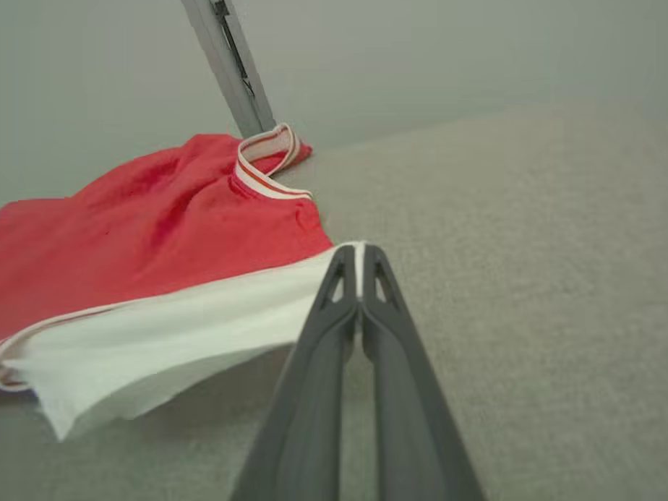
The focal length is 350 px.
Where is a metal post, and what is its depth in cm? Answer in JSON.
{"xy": [224, 52], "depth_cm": 54.5}
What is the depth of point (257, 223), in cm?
22.6
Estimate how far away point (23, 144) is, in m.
0.598
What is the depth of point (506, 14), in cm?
52.1
